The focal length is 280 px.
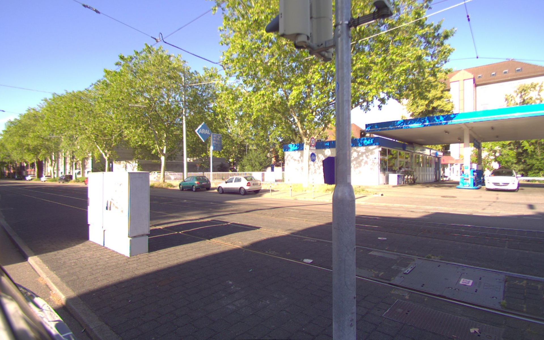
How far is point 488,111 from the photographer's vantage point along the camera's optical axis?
18.0m

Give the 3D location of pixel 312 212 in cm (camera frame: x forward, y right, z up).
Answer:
(1000, 159, -149)

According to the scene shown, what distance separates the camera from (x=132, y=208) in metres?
4.66

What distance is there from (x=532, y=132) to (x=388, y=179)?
12788 mm

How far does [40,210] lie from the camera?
11.7 meters

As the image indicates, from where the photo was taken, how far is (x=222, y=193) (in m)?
22.9

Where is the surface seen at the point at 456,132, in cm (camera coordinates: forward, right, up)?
(2398, 1601, 300)

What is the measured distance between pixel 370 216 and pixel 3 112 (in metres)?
24.2

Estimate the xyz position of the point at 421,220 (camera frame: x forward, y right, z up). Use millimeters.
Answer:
(7974, 4338, -1421)

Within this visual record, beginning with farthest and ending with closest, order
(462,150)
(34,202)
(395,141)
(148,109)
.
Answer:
(462,150) → (148,109) → (395,141) → (34,202)

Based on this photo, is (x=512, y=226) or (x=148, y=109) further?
(x=148, y=109)

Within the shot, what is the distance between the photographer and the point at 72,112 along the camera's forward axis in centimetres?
3966

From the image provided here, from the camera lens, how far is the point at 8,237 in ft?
21.4

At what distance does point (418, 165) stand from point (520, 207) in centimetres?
2184

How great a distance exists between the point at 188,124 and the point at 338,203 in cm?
2386

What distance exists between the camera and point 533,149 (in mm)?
35130

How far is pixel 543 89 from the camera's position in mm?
41105

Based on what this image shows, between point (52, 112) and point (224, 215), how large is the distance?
172 feet

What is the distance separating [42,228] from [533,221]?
13.4 m

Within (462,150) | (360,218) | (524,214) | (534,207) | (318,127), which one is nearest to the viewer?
(360,218)

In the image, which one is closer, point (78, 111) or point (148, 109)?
point (148, 109)

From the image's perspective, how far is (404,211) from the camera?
36.0 ft

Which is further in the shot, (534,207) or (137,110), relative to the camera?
(137,110)
